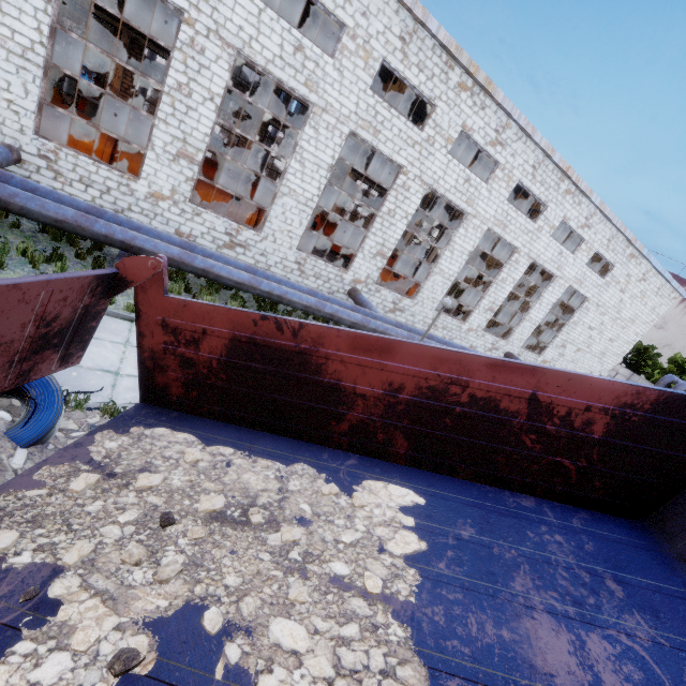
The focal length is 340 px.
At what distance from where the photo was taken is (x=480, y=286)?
109 feet

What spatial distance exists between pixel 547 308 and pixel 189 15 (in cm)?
2372

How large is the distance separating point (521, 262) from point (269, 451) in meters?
20.9

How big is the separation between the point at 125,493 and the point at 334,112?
46.6ft

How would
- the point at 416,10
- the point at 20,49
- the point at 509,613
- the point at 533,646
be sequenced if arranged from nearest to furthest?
the point at 533,646 → the point at 509,613 → the point at 20,49 → the point at 416,10

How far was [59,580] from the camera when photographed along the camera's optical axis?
2096 mm

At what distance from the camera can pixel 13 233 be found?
28.5ft

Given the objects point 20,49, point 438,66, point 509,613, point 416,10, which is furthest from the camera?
point 438,66

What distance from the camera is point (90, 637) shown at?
5.98 ft

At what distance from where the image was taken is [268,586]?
2.24 m

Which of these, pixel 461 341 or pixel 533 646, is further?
pixel 461 341

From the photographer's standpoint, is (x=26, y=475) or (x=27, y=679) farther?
(x=26, y=475)

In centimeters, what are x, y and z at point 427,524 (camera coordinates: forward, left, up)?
(296, -73, -157)

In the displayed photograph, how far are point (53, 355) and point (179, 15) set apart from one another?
502 inches

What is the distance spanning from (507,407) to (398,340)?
123 centimetres

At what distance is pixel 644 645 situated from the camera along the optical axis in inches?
88.6

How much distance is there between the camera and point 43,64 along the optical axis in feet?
32.2

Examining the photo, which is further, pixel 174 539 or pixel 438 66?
pixel 438 66

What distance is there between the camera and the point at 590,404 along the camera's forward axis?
313 cm

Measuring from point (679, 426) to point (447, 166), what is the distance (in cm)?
1533

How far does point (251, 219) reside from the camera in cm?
1650

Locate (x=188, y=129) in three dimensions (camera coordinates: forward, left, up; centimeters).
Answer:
(1166, 526, 727)

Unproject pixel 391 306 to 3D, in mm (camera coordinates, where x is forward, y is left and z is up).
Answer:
(18578, -2642, 2003)
